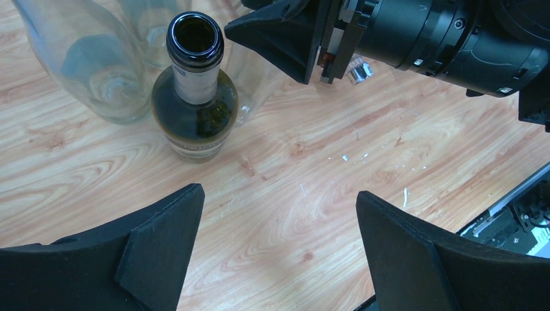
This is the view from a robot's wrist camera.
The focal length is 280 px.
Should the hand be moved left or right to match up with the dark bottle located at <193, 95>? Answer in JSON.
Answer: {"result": "left"}
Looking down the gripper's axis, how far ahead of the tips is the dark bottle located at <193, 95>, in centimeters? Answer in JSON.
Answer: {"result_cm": 6.6}
